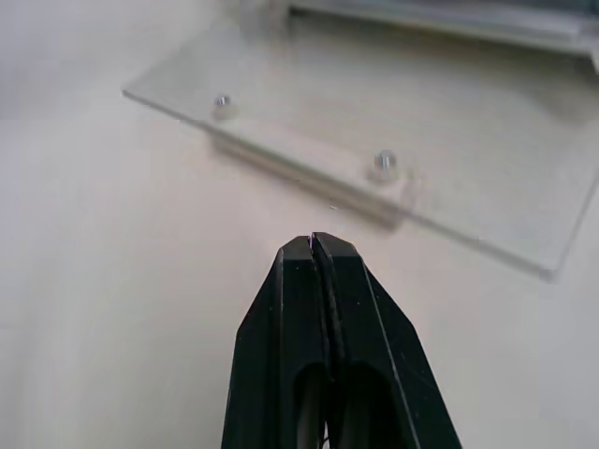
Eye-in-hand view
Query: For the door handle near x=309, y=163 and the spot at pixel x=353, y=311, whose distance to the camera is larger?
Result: door handle near x=309, y=163
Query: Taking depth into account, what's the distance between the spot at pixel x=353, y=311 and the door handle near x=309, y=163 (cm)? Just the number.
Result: 12.4
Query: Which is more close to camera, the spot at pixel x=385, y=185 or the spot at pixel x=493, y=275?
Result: spot at pixel x=493, y=275
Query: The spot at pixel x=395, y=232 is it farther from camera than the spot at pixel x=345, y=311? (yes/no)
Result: yes
